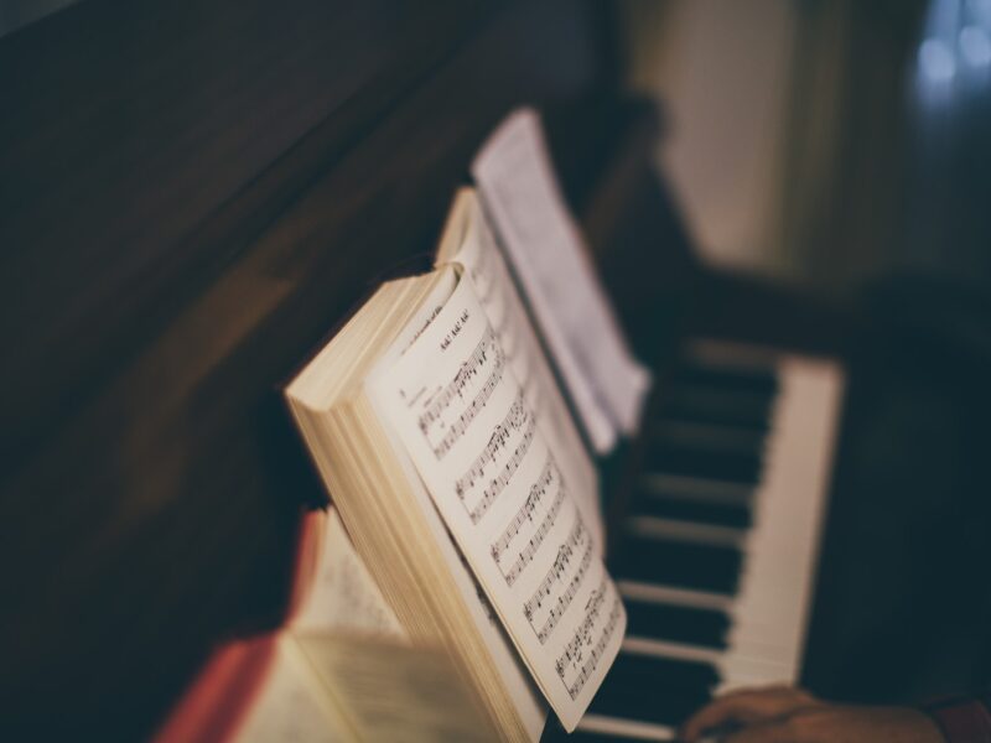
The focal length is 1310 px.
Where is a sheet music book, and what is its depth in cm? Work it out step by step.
Position in the image: (559, 281)
Edge pixels: (499, 128), (623, 435)
Apparent span = √((623 − 499)² + (435 − 128)²) = 331 px
Real span ≈ 21.6 cm
Distance from the camera = focal length × real span / apparent span = 1310 × 21.6 / 331 = 85.5 cm
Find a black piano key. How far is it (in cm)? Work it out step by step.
Position in the image: (678, 564)
Edge pixels: (616, 557), (738, 570)
Apparent span = √((738 − 616)² + (570 − 557)²) = 123 px
Real span ≈ 8.5 cm
Distance from the camera = focal length × real span / apparent span = 1310 × 8.5 / 123 = 90.5 cm
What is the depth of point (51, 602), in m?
0.55
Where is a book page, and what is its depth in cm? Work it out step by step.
Position in the image: (504, 497)
Edge pixels: (426, 326), (593, 694)
Apparent span = √((593 − 426)² + (694 − 326)²) = 404 px
Real span ≈ 19.5 cm
Distance from the camera = focal length × real span / apparent span = 1310 × 19.5 / 404 = 63.2 cm
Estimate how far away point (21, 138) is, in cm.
55.7
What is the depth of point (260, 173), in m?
0.65
